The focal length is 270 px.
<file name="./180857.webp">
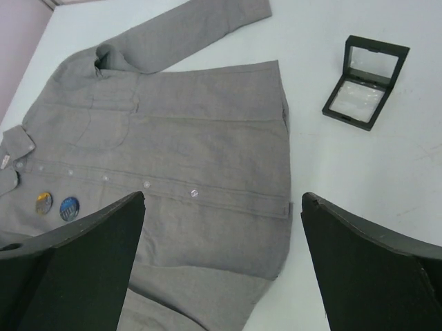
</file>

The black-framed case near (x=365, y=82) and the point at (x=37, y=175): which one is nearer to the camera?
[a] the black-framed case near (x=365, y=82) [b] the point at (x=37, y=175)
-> [a] the black-framed case near (x=365, y=82)
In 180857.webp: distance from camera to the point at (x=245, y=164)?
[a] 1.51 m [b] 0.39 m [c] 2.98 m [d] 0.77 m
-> [b] 0.39 m
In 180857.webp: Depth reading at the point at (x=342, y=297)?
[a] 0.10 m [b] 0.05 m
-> [a] 0.10 m
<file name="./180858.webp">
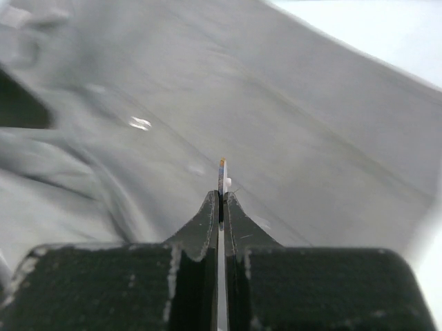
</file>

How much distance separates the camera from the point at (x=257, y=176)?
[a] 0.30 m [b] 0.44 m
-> [a] 0.30 m
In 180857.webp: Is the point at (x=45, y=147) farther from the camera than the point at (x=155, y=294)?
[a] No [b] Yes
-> [b] Yes
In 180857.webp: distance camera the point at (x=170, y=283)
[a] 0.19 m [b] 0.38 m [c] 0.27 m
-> [b] 0.38 m
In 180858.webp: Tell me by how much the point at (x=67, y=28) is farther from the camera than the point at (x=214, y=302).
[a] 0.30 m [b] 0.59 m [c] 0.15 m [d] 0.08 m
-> [a] 0.30 m
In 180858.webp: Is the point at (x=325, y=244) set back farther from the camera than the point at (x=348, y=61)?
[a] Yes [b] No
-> [b] No
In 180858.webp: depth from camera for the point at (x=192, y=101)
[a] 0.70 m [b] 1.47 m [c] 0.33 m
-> [c] 0.33 m
